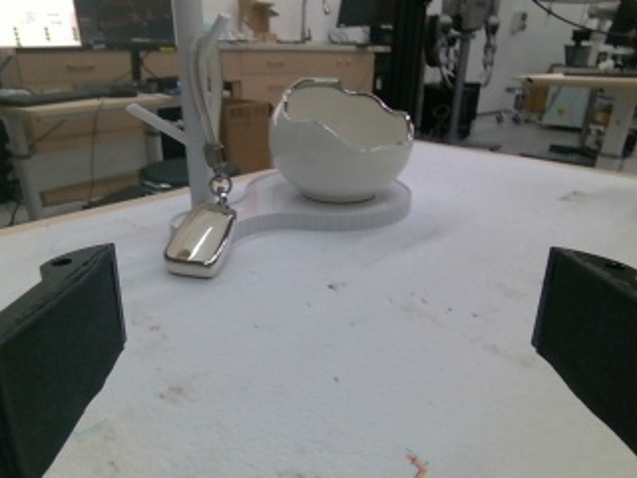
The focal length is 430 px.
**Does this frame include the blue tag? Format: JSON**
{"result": false}

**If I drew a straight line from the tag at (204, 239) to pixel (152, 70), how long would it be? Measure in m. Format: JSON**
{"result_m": 1.955}

